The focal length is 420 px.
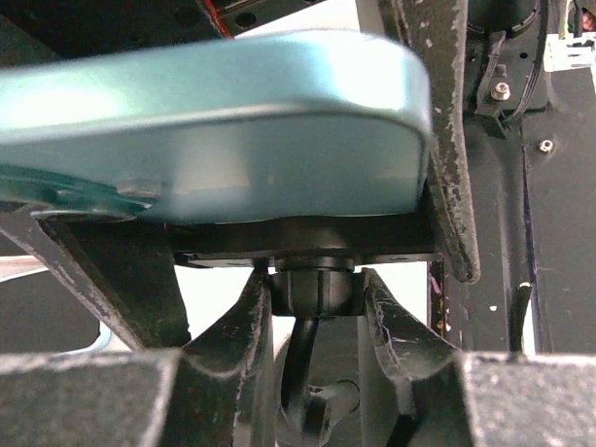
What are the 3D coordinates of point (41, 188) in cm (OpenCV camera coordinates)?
(-4.2, -0.6, 7.2)

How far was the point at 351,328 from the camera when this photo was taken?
0.956 feet

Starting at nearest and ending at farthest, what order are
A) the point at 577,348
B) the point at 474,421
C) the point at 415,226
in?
the point at 474,421
the point at 415,226
the point at 577,348

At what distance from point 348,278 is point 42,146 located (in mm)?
85

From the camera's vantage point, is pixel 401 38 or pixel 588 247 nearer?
pixel 401 38

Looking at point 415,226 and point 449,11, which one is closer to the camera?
point 449,11

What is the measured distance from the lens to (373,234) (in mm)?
110

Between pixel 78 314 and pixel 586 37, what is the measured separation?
466 mm

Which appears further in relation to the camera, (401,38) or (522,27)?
(522,27)

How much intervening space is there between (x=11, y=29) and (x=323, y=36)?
0.263 feet

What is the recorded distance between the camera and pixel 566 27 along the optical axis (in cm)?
32.9

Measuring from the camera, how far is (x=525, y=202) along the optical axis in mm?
291

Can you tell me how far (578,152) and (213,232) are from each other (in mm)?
291

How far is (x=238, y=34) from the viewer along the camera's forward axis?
0.414 ft

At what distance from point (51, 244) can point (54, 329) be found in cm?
30.0

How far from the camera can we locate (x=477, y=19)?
1.051 ft

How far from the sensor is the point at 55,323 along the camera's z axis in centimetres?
34.2

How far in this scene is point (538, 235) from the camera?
0.918 ft

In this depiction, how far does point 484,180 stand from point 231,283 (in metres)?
0.208

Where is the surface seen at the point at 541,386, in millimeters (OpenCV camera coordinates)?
(19, 13, 30)

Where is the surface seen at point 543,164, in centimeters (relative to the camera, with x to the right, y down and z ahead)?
(18.2, -4.4, 29.4)

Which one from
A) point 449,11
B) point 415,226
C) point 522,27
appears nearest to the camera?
point 449,11

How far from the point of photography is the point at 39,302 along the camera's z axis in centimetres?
35.2
